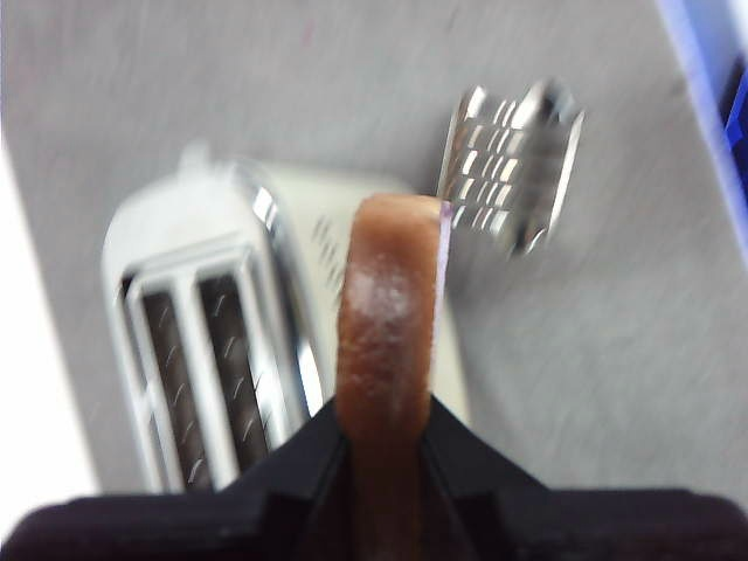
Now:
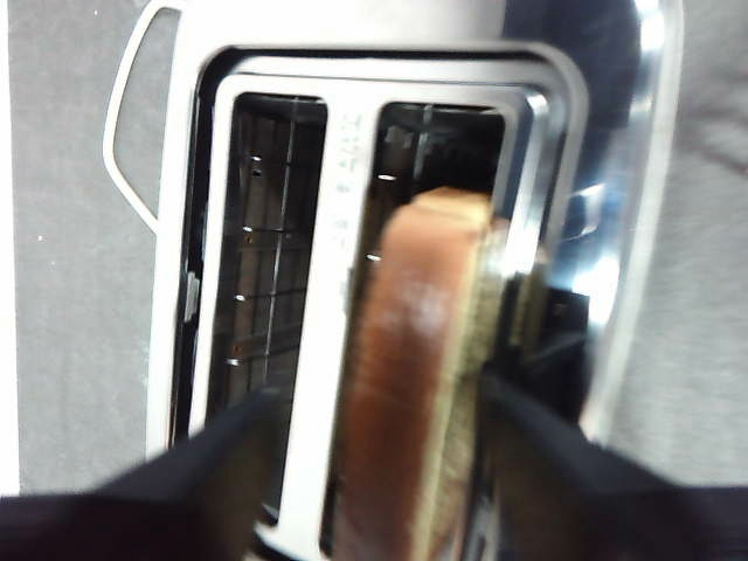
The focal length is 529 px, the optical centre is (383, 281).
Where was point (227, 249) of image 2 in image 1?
[156, 375]
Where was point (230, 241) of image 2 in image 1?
[157, 369]
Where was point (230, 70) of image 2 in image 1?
[129, 283]
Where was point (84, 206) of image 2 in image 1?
[112, 384]
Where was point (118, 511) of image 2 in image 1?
on the gripper
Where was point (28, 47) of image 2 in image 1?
[47, 286]
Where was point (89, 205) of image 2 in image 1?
[115, 382]
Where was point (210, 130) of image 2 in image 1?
[129, 315]
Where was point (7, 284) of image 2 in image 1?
[74, 464]
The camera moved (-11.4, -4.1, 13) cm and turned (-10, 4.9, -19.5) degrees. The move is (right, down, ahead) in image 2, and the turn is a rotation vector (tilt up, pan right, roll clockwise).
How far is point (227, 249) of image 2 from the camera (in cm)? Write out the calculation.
In image 1: (156, 375)
Lens distortion: small
With the camera's turn undone = (156, 375) rotated by (10, -4.9, 19.5) degrees = (98, 194)
Disparity in x = 98 - 227 = -129 px
Pixels from centre = 98 - 383 = -285 px
Depth = (focal length * move right - pixels from centre * move ahead) / disparity = (529 * (-11.4) - (-285) * 13) / (-129) = (-6030.6 - (-3705)) / (-129) = -2325.6 / (-129) = 18.0 cm
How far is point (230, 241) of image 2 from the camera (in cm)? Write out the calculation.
In image 1: (157, 369)
Lens distortion: small
With the camera's turn undone = (157, 369) rotated by (10, -4.9, 19.5) degrees = (101, 188)
Disparity in x = 101 - 230 = -129 px
Pixels from centre = 101 - 383 = -282 px
Depth = (focal length * move right - pixels from centre * move ahead) / disparity = (529 * (-11.4) - (-282) * 13) / (-129) = (-6030.6 - (-3666)) / (-129) = -2364.6 / (-129) = 18.3 cm
